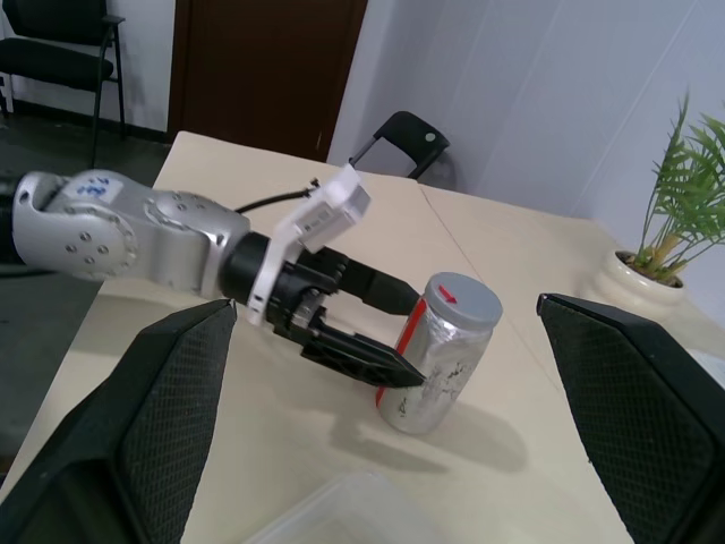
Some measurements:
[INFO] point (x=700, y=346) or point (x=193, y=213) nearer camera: point (x=193, y=213)
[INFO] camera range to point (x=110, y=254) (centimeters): 25.1
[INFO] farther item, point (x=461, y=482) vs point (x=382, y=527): point (x=461, y=482)
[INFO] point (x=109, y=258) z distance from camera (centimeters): 25.3
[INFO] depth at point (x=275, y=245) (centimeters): 25.9
